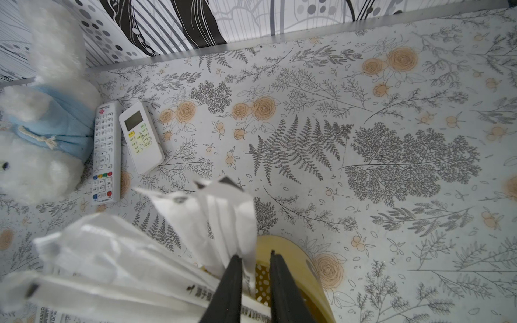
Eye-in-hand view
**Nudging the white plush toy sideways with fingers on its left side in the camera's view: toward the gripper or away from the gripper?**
Toward the gripper.

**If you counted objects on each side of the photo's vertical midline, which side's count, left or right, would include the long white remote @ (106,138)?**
Left.

